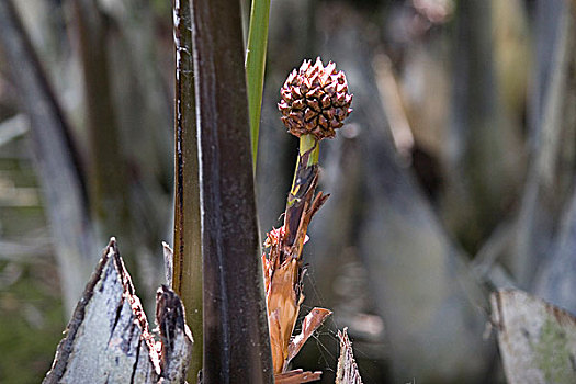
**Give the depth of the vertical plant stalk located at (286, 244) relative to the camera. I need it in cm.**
The depth is 153.8 centimetres.

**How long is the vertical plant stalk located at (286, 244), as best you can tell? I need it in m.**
0.460 metres.

